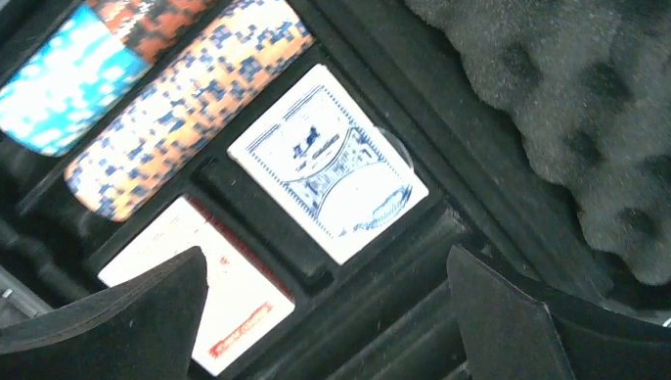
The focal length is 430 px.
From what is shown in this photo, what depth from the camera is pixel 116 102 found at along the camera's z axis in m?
0.213

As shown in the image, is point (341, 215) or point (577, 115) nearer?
point (577, 115)

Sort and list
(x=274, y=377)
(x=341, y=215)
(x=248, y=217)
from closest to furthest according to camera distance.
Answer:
(x=341, y=215) < (x=248, y=217) < (x=274, y=377)

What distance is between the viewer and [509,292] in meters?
0.097

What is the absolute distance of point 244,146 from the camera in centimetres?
22.1

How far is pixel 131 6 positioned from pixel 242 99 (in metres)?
0.062

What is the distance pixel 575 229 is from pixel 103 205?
0.787 ft

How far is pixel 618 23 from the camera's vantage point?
0.153 m

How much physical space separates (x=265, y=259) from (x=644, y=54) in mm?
200

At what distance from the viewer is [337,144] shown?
8.80 inches

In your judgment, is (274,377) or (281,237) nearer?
(281,237)

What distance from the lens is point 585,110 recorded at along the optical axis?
7.20 inches

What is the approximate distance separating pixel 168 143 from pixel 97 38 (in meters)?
0.055

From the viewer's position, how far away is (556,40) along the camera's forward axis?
164 millimetres

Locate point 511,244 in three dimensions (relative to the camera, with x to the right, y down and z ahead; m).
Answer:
(0.097, 0.030, 0.232)

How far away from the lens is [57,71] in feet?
0.632

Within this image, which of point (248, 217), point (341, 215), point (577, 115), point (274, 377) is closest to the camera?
point (577, 115)

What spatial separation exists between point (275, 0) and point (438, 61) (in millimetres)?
80

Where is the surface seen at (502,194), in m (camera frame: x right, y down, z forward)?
(0.080, 0.002, 0.205)

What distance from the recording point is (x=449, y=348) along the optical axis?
27.2cm

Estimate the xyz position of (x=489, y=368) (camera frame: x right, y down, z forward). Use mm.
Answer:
(40, 47, 109)

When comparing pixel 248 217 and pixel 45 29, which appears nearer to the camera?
pixel 45 29

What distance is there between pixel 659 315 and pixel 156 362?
0.767 feet
